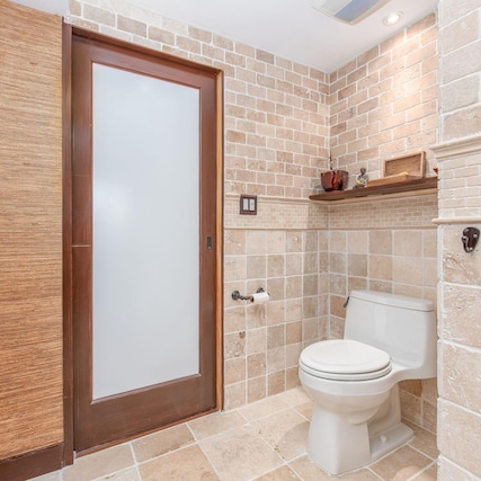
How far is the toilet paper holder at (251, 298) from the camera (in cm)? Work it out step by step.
Endpoints: (231, 297), (268, 294)
Real size ≈ 24.5 cm
Size in pixels = √((268 - 231)² + (297 - 294)²) = 37 px
Focal length ≈ 300 px
Distance from the camera = focal length × real size / size in pixels = 300 × 24.5 / 37 = 198.6 cm
